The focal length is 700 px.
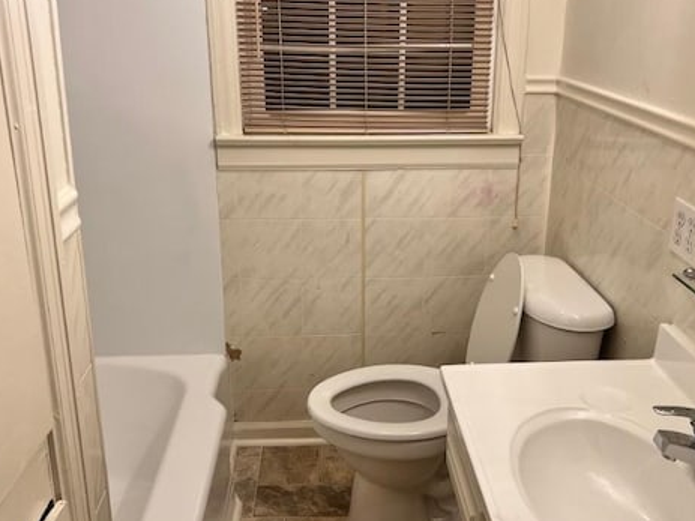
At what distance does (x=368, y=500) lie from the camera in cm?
203

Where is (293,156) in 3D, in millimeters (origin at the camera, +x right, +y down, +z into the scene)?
(-165, -317, 2133)

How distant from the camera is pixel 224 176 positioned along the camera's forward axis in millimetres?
2148

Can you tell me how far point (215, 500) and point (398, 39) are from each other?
1.39m

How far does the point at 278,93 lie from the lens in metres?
2.10

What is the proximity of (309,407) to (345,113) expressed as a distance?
878 mm

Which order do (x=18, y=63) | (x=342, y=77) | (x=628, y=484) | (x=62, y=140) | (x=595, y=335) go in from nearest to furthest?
(x=18, y=63) → (x=62, y=140) → (x=628, y=484) → (x=595, y=335) → (x=342, y=77)

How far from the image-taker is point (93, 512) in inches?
43.3

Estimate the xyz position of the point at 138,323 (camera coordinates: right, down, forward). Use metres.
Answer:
(-0.68, 0.21, 2.31)

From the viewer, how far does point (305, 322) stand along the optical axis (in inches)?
91.8

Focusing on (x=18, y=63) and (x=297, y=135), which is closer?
(x=18, y=63)

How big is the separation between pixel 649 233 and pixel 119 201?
151 cm

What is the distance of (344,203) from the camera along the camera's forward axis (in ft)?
7.18

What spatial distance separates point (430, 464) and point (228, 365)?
0.80 meters

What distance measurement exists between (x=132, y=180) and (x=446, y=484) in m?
1.35

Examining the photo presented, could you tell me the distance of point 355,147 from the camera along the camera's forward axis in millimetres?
2131

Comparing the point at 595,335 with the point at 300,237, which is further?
the point at 300,237

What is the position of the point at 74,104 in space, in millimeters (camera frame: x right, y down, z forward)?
(-813, -465, 2072)

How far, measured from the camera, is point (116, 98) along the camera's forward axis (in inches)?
81.1

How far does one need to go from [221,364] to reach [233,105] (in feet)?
2.69

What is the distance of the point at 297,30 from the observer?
204cm

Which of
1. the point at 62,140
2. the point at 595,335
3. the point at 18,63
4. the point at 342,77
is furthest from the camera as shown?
the point at 342,77

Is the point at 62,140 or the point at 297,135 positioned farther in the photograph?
the point at 297,135
